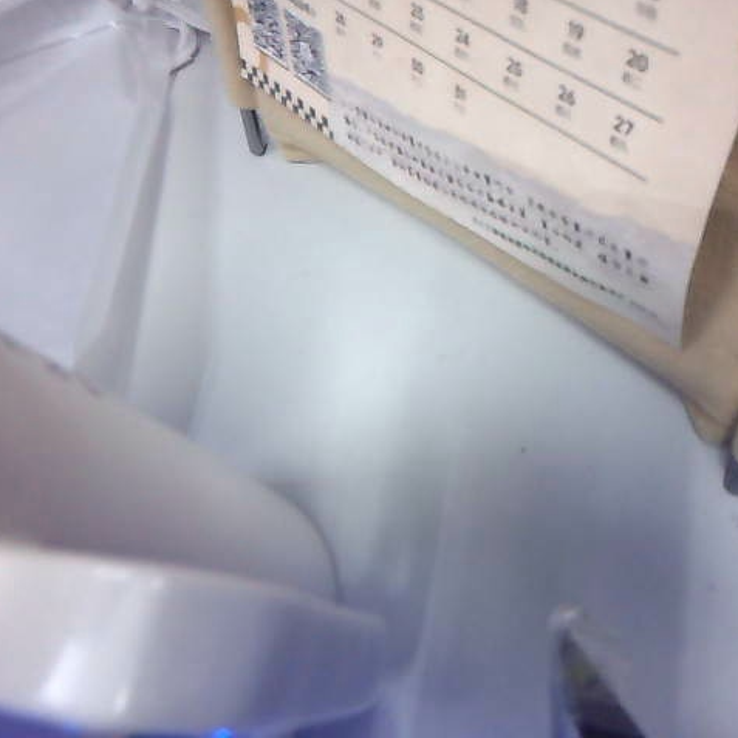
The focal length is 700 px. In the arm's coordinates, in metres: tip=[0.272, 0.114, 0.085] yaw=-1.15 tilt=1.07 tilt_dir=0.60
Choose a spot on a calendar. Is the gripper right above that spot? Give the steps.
Calendar: at (563, 126)
Spot straight below the gripper: (521, 677)
Gap right in the image ≈ 0.027 m
Gap up in the image ≈ 0.083 m
Image right, in the arm's axes = (cos(yaw), sin(yaw)) = (cos(-1.15), sin(-1.15)) = (0.408, -0.913)
Image up, in the arm's axes = (-sin(yaw), cos(yaw)) = (0.913, 0.408)
Move = gap right · image right + gap up · image up = 0.027 · (0.408, -0.913) + 0.083 · (0.913, 0.408) = (0.087, 0.009) m
Target = tip + move = (0.272, 0.114) + (0.087, 0.009) = (0.359, 0.123) m
Length of the move = √(0.087² + 0.009²) = 0.087 m
Lined up (within 0.02 m)? 0.087 ≥ 0.02, so no
